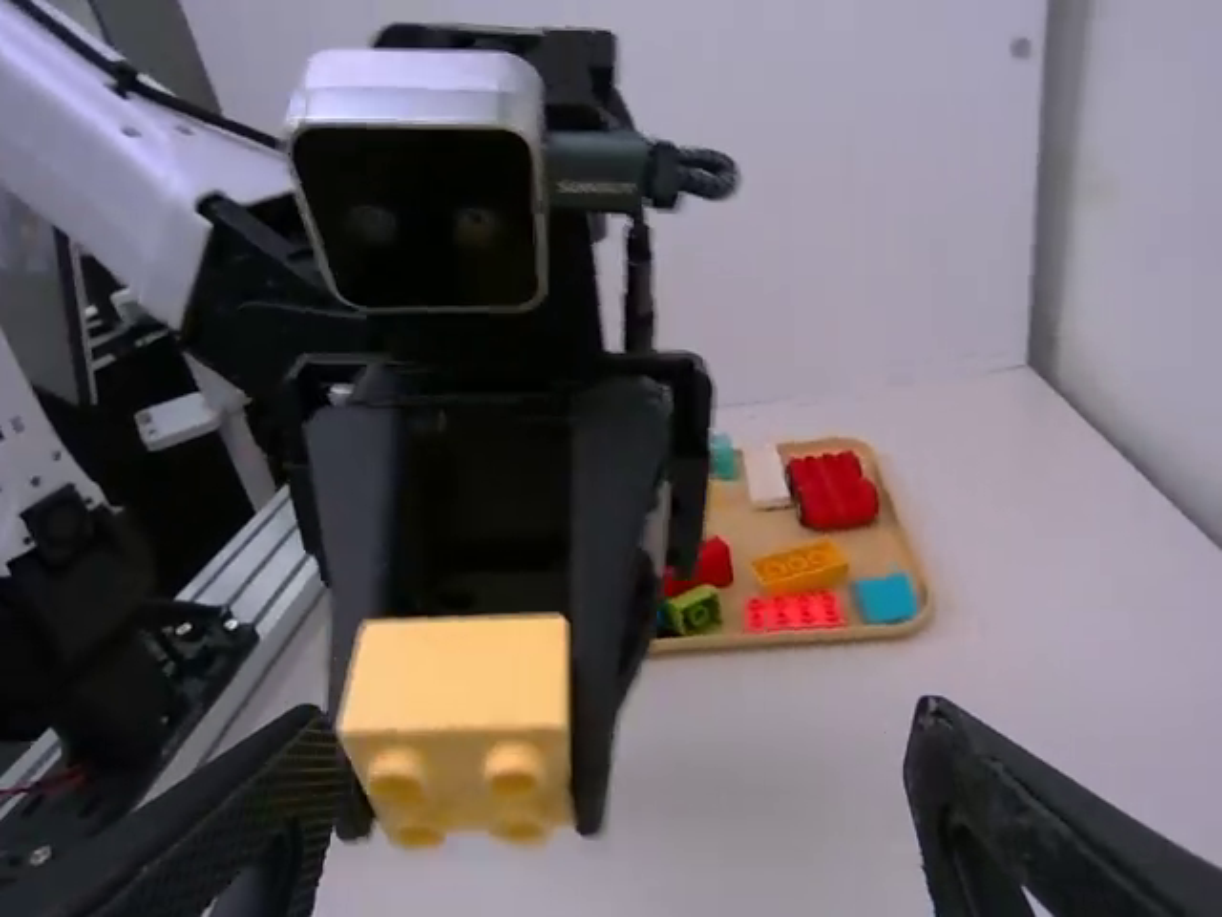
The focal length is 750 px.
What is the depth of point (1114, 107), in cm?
59.4
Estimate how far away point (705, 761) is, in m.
0.43
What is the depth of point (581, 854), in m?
0.39
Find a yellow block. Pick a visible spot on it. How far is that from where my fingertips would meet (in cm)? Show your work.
Where the fingertips would meet: at (618, 742), depth ≈ 9.5 cm
Yellow block: at (451, 725), depth ≈ 10.2 cm
Ahead = object depth - fingertip depth = 10.2 - 9.5 = 0.7 cm
Right of the fingertips ≈ -2.3 cm
Down from the fingertips ≈ 0.0 cm
Straight-line distance = sqrt(ahead^2 + right^2 + down^2) = sqrt(0.7^2 + (-2.3)^2 + 0.0^2) = 2.4 cm
